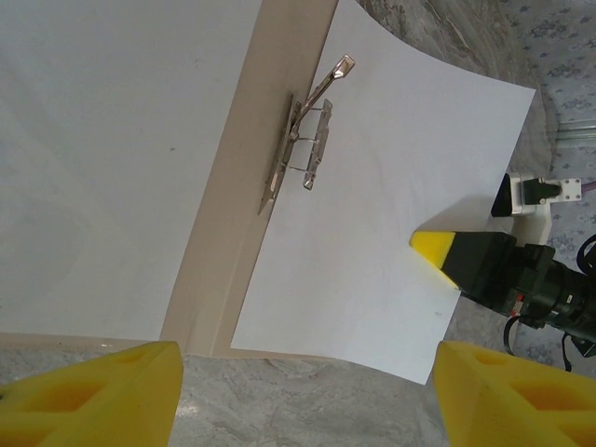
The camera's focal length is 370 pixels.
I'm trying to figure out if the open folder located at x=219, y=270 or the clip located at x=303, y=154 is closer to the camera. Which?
The open folder
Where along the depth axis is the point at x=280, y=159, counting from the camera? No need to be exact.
0.27 m
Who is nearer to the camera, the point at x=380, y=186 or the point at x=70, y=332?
The point at x=70, y=332
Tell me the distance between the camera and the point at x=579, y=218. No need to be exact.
0.75 m
